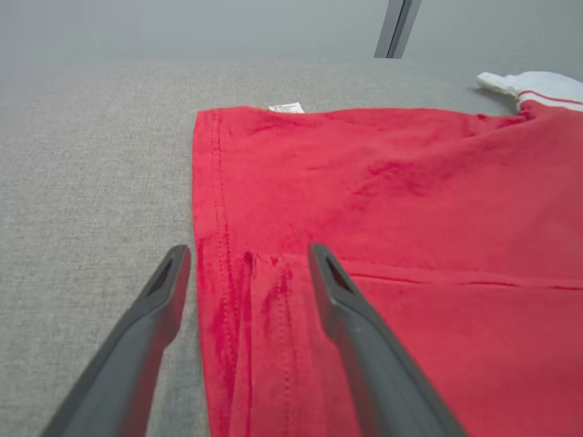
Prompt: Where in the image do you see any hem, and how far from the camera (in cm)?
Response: (226, 273), 13.3cm

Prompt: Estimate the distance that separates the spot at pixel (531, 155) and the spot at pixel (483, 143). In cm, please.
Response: Estimated: 3.6cm.

